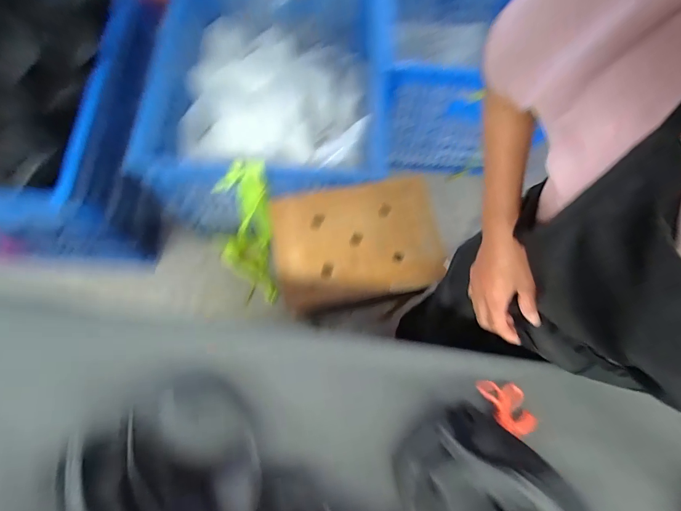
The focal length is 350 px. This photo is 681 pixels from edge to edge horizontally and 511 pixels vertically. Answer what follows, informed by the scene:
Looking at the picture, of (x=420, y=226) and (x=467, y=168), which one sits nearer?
(x=420, y=226)

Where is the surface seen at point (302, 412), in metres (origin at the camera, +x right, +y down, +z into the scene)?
(-0.043, 0.179, 0.399)

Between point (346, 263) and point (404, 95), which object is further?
point (404, 95)

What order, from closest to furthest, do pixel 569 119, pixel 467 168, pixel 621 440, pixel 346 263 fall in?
pixel 569 119, pixel 621 440, pixel 346 263, pixel 467 168

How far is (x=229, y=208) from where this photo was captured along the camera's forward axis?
3.705ft

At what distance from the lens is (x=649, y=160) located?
19.1 cm

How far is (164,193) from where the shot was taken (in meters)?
1.000

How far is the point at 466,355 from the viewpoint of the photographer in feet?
1.454

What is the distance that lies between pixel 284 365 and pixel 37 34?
3.896ft

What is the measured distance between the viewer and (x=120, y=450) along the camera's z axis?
327 millimetres

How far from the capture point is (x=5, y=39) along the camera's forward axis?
97.3cm

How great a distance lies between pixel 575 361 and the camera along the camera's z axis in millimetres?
423

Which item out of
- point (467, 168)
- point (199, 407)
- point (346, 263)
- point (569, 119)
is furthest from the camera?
point (467, 168)

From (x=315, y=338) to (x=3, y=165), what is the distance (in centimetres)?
104.0

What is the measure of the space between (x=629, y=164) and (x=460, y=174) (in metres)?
1.301

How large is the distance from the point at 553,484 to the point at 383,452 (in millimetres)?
168

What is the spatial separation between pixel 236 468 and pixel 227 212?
2.990 ft

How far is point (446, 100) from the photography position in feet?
3.799

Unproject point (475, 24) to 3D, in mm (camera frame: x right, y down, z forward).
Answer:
(565, -971, 1473)

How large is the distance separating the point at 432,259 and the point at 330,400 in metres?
0.440

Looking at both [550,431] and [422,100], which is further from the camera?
[422,100]

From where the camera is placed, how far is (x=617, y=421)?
0.438 metres

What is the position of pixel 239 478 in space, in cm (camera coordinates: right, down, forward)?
(-9.8, 21.6, 34.0)
